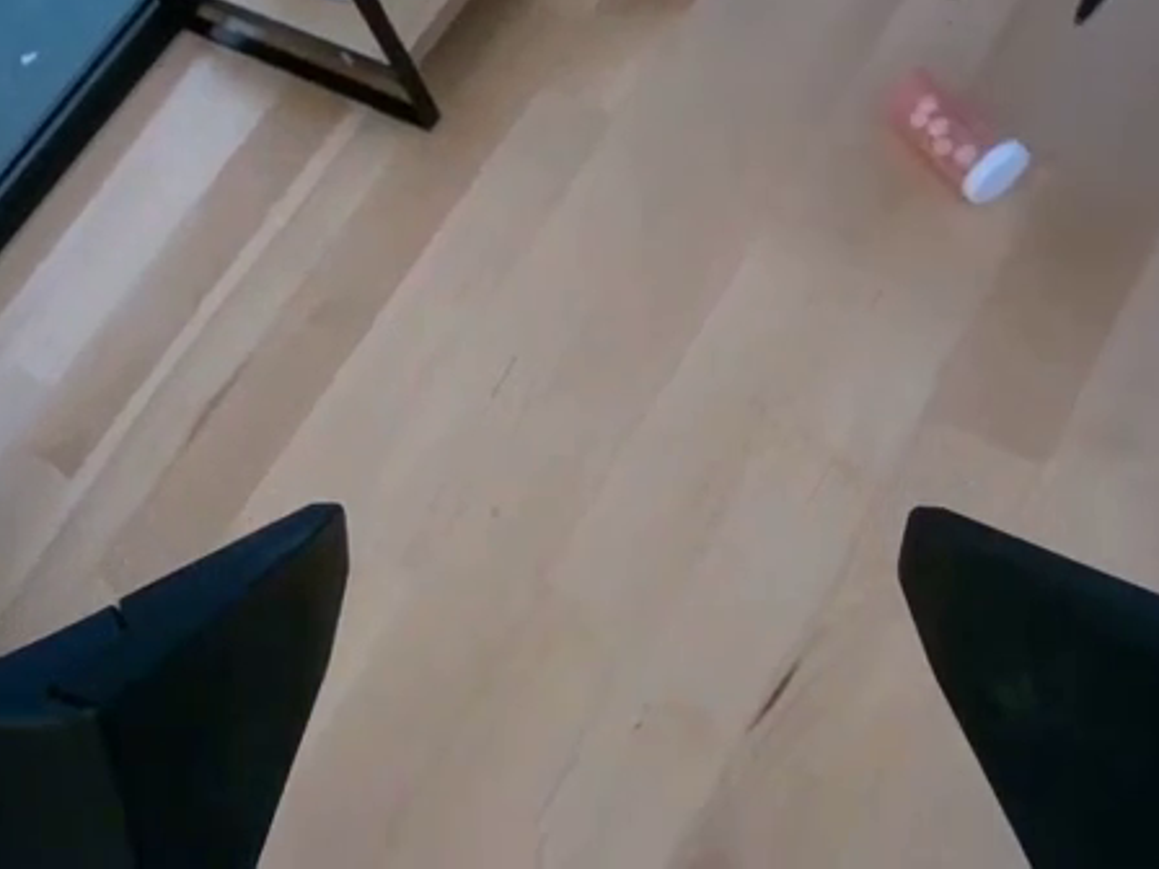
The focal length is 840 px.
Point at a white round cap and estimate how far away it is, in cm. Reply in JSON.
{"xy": [999, 166], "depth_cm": 35.4}
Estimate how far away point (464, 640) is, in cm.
34.2
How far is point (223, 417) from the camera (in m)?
0.408
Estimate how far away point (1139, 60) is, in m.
0.357
